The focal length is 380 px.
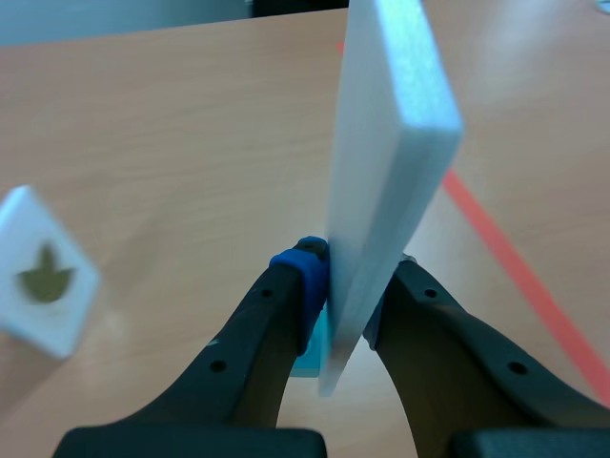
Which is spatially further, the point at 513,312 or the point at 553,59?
the point at 553,59

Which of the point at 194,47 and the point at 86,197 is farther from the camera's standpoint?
the point at 194,47

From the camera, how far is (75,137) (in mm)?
344

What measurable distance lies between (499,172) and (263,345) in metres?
0.320

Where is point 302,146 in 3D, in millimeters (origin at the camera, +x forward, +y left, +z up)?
(342, 5, 82)

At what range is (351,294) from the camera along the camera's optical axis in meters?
0.080

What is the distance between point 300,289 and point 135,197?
0.247m

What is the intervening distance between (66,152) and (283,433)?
0.372 metres

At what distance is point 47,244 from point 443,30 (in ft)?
1.602

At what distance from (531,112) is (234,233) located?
12.70 inches

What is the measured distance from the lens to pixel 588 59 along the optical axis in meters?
0.436

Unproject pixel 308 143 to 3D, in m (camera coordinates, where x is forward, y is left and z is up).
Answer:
(0.344, 0.000, 0.085)

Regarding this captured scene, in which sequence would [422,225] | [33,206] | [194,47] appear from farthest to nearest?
[194,47] → [422,225] → [33,206]

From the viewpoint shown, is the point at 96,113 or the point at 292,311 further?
the point at 96,113

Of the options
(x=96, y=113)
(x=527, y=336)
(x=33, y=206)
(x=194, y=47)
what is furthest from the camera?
(x=194, y=47)

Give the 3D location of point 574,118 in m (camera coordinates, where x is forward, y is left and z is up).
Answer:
(0.374, -0.268, 0.118)

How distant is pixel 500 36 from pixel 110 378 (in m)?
0.545

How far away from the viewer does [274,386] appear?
8.7 centimetres

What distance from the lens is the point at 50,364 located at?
227 mm

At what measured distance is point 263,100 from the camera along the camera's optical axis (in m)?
0.379

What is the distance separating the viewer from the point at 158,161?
328 millimetres

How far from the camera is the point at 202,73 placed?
403 mm

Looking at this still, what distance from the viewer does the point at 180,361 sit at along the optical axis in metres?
0.231
